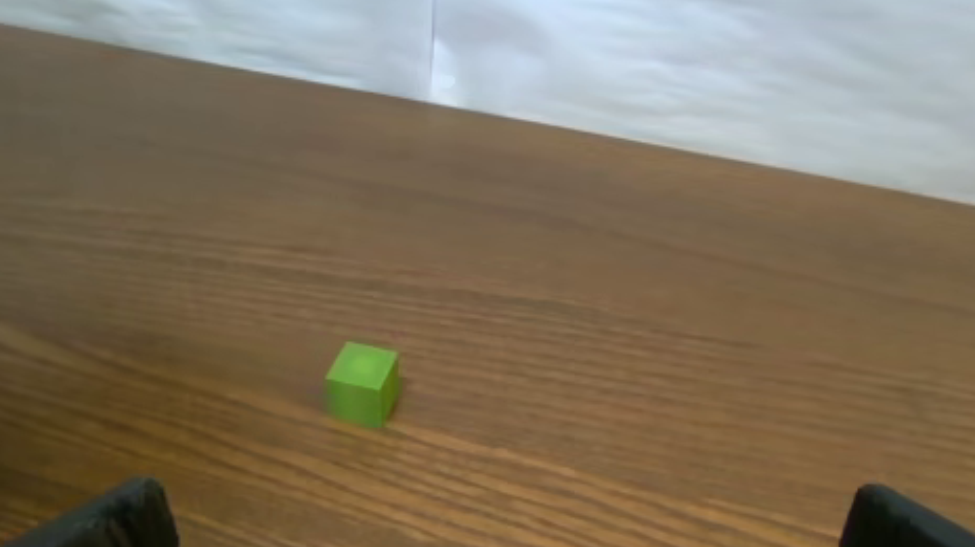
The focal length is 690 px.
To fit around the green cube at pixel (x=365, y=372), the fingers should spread 3.3 cm.
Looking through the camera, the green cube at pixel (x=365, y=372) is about 32.0 cm away.
